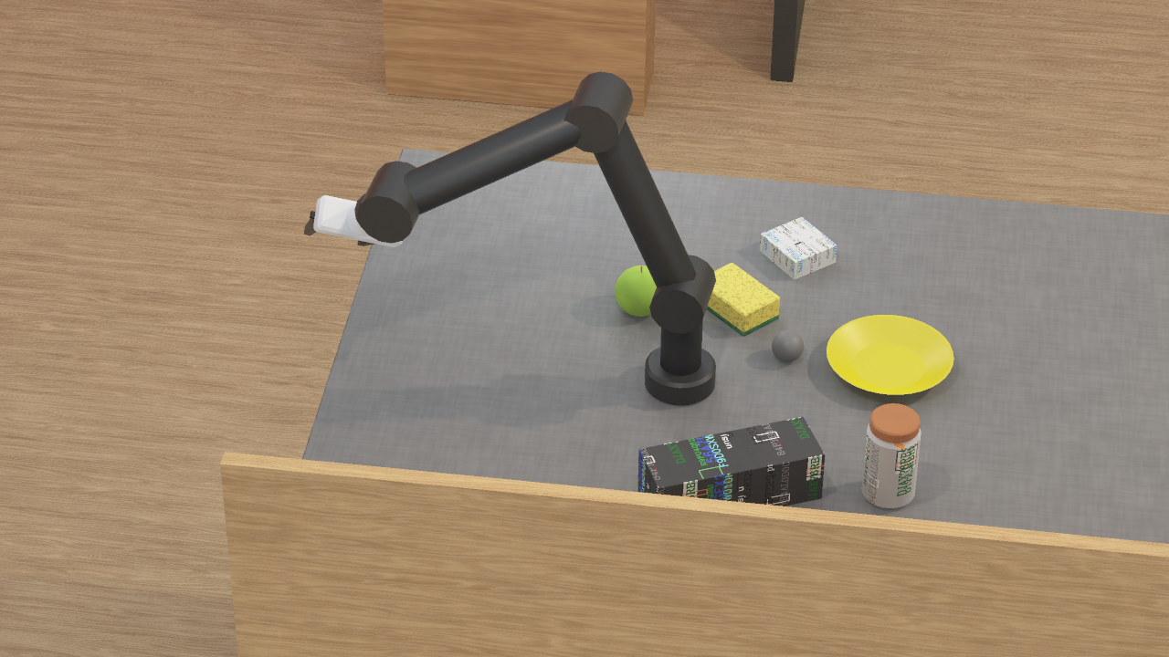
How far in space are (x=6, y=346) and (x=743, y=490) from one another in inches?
78.25

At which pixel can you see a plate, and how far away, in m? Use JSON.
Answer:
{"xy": [889, 354], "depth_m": 3.666}

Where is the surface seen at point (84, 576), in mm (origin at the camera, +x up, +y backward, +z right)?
(-384, -4580, -774)

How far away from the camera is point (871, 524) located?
306.0 cm

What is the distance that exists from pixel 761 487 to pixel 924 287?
0.486 meters

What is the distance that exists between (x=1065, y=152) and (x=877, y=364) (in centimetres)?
194.5

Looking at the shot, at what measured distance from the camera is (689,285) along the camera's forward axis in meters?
3.499

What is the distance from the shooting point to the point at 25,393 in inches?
193.77

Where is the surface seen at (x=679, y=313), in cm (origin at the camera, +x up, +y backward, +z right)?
(1.8, -350.9, 11.3)

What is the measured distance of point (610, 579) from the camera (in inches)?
124.11

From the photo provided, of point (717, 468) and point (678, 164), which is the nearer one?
point (717, 468)

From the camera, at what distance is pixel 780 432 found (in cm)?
344.9

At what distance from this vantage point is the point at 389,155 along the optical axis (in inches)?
215.09

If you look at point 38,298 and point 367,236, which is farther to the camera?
point 38,298

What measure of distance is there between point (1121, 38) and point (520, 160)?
2.683m

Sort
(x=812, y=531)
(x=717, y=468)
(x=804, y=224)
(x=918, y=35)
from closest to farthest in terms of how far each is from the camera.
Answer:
(x=812, y=531)
(x=717, y=468)
(x=804, y=224)
(x=918, y=35)

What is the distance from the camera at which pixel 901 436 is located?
11.079 ft

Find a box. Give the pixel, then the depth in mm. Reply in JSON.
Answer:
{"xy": [739, 465], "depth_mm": 3403}

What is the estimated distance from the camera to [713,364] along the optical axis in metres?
3.602
